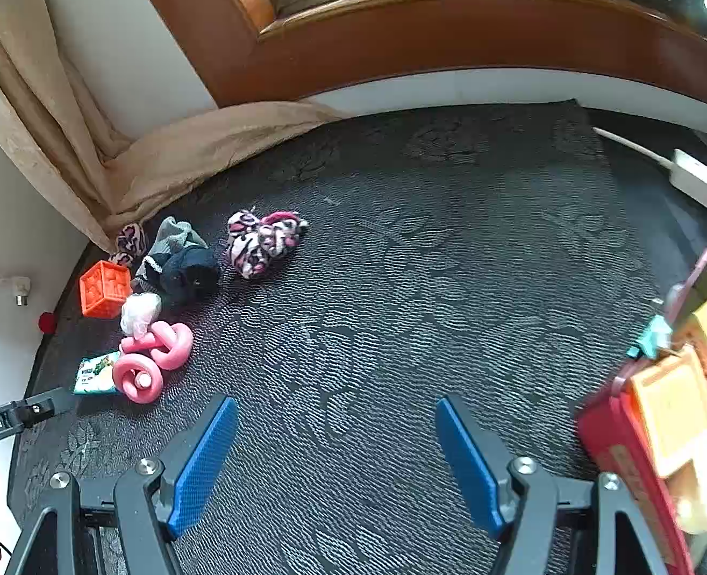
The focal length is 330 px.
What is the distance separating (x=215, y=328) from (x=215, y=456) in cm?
20.9

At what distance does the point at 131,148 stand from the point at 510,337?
57.6 cm

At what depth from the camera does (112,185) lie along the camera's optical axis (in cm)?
40.6

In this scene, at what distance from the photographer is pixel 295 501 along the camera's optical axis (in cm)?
17.7

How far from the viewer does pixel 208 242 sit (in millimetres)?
354

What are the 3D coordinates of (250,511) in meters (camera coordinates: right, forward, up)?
(-0.069, 0.179, -0.152)

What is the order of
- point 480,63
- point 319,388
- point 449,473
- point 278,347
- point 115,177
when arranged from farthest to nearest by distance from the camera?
point 115,177
point 480,63
point 278,347
point 319,388
point 449,473

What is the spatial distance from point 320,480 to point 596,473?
175 mm

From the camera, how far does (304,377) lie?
227 millimetres

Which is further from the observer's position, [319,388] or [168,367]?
[168,367]

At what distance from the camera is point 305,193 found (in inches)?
13.38

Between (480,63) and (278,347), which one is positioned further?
(480,63)

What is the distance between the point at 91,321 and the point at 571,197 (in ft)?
1.966

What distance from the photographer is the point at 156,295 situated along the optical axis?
280 mm

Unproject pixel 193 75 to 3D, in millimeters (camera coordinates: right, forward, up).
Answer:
(-220, 358, 308)

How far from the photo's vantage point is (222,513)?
0.181m

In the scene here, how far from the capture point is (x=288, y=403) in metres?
0.219
